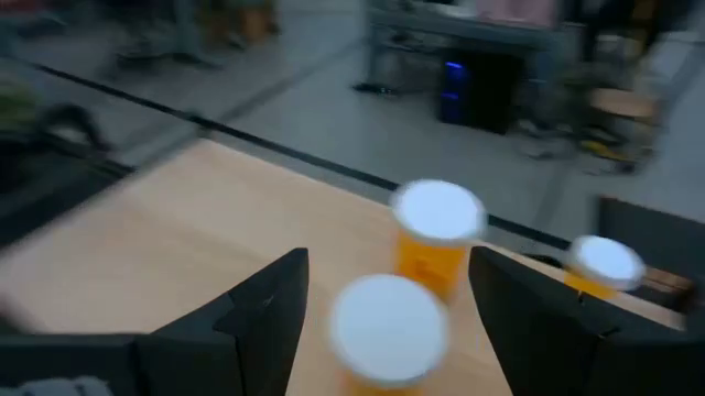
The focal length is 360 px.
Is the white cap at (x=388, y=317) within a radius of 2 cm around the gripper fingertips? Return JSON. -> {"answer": false}
